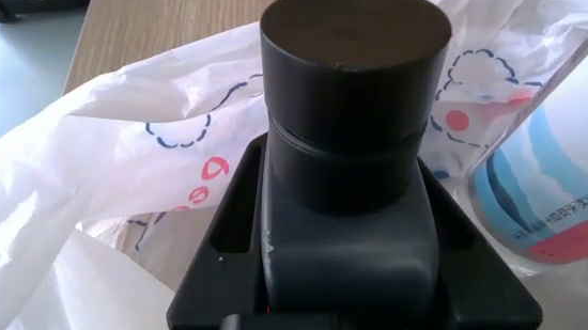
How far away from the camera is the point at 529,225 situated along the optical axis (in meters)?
0.127

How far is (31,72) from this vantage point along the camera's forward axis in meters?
1.292

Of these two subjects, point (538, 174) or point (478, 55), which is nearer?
point (538, 174)

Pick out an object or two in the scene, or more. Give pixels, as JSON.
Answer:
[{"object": "water bottle", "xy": [565, 186]}]

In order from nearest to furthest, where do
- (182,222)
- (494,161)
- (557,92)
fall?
(557,92) → (494,161) → (182,222)

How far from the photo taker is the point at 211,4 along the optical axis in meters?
0.276

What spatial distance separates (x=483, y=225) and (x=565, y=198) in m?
0.045

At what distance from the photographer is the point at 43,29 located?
140.0 centimetres

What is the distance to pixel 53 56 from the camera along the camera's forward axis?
1.325 metres

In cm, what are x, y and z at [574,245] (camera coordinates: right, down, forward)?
(9.8, 2.8, 12.0)

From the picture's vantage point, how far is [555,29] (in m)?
0.181

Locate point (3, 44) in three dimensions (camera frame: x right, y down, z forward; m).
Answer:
(-1.139, -0.475, 1.371)

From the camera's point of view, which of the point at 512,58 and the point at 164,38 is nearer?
the point at 512,58

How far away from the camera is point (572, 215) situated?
0.111 metres

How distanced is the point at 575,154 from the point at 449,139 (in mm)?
104

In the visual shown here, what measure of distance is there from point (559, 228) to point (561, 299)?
0.079 metres

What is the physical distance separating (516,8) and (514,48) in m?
0.022

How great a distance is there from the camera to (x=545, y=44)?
7.36 inches
